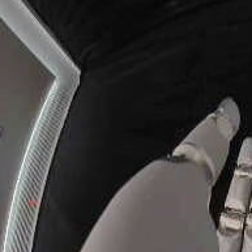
estimated depth of the spot at (102, 158):
1.114 m
farther object (the spot at (159, 75) | the spot at (46, 97)):
the spot at (46, 97)
distance camera to the spot at (126, 29):
1.541 m
